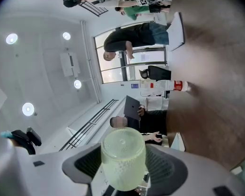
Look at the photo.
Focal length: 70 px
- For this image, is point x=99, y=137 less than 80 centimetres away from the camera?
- No
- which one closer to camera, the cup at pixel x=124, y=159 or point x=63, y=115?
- The cup at pixel x=124, y=159
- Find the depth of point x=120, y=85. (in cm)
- Roughly 443.7 centimetres
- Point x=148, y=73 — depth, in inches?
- Roughly 53.2 inches
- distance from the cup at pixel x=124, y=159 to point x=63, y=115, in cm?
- Roughly 504.4 centimetres
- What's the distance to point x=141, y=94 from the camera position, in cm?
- Roughly 386.7 centimetres
